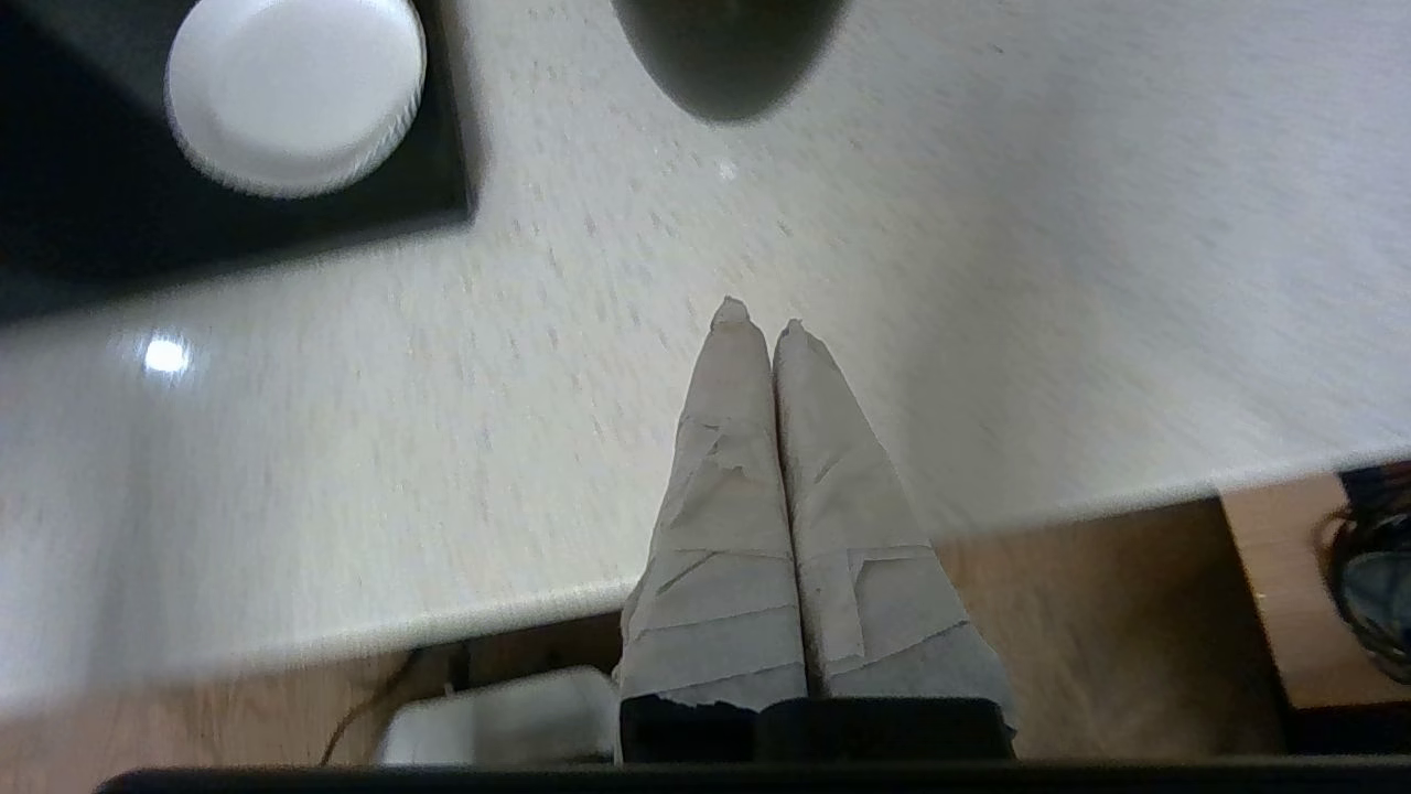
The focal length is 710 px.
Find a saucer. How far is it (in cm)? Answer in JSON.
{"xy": [294, 93], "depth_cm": 28.9}
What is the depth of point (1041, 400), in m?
0.268
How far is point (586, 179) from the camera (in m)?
0.286
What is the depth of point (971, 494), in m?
0.264
